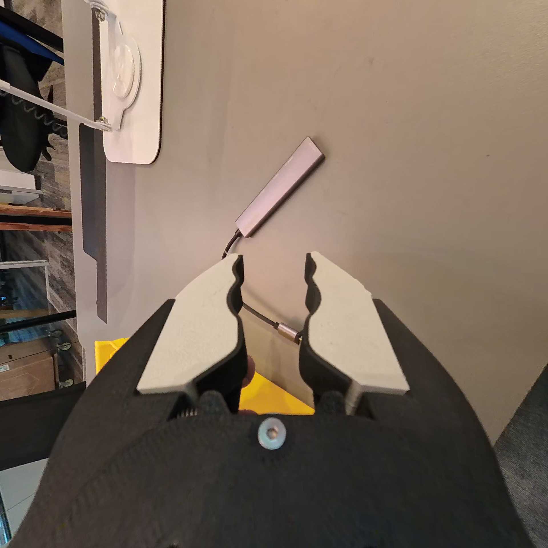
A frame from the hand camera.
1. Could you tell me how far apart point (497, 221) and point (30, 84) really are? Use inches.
71.6 in
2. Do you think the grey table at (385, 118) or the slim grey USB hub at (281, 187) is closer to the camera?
the grey table
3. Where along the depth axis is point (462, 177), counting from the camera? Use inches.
5.5 in
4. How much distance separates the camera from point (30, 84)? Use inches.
42.8 in
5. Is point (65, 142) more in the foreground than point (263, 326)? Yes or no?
no
